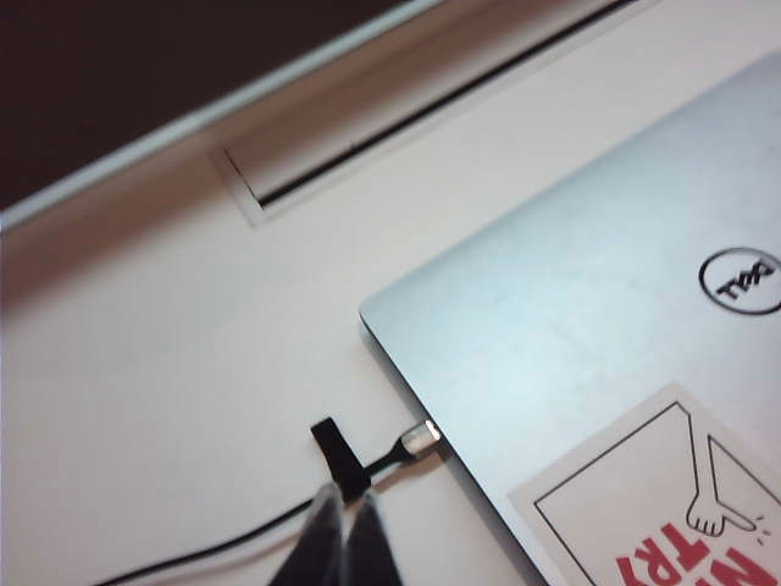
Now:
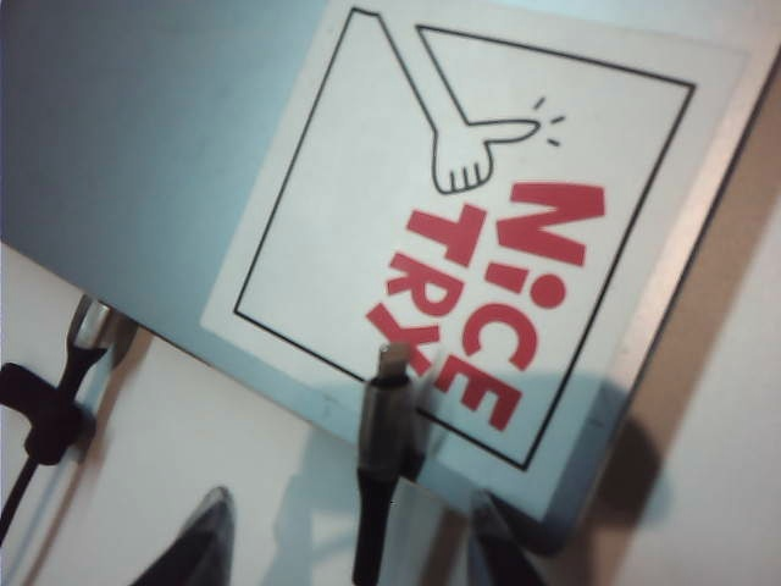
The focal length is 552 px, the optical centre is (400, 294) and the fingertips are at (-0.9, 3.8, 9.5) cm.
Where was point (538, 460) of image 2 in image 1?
out of view
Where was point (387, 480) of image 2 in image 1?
out of view
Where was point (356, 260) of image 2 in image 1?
[623, 526]
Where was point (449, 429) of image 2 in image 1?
out of view
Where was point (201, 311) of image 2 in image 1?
[512, 488]
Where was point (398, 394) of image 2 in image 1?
out of view
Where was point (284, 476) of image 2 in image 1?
out of view
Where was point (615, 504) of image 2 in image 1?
out of view
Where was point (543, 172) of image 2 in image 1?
[748, 553]
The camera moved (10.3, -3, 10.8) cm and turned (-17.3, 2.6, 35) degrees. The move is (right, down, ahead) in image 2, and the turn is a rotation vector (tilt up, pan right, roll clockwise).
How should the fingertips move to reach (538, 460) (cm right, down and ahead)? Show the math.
Match in image 1: out of view, so can't triangulate
Depth ≈ 10.2 cm
Right of the camera = (x - centre x) · depth / focal length = (538 - 400) · 10.2 / 552 = 2.5 cm
Down from the camera = (y - centre y) · depth / focal length = (460 - 294) · 10.2 / 552 = 3.1 cm
From the fingertips = (right, down, depth) - fingertips = (2.5, 3.1, 10.2) - (-0.9, 3.8, 9.5) = (3.4, -0.7, 0.7) cm
Would the fingertips close on that exact spot? maybe
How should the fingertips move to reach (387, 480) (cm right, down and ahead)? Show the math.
Match in image 1: out of view, so can't triangulate
Depth ≈ 10.7 cm
Right of the camera = (x - centre x) · depth / focal length = (387 - 400) · 10.7 / 552 = -0.3 cm
Down from the camera = (y - centre y) · depth / focal length = (480 - 294) · 10.7 / 552 = 3.6 cm
From the fingertips = (right, down, depth) - fingertips = (-0.3, 3.6, 10.7) - (-0.9, 3.8, 9.5) = (0.6, -0.2, 1.2) cm
Would the fingertips close on that exact spot? maybe
